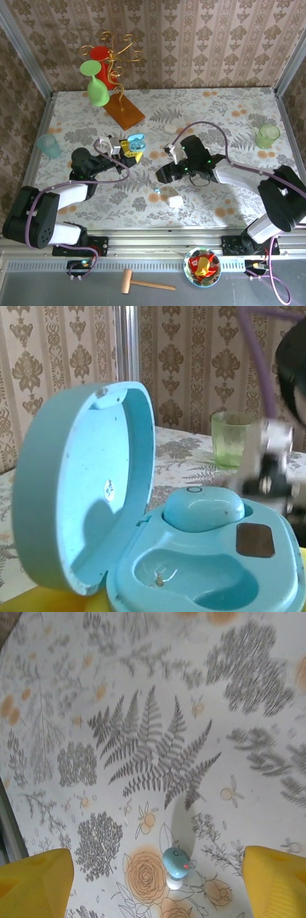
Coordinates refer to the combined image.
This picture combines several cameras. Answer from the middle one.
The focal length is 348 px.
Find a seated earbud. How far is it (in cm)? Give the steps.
Pixel: (201, 507)
Edges: (163, 509), (245, 509)
Span in pixels = 245 - 163 = 82 px
True span: about 2.2 cm
Depth = focal length * true span / span in pixels = 348 * 2.2 / 82 = 9.3 cm
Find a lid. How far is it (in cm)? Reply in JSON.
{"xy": [85, 480], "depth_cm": 8.9}
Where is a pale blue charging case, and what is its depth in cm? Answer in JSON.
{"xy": [206, 587], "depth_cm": 7.1}
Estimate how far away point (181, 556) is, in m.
0.077
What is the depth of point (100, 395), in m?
0.075
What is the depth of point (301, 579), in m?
0.071
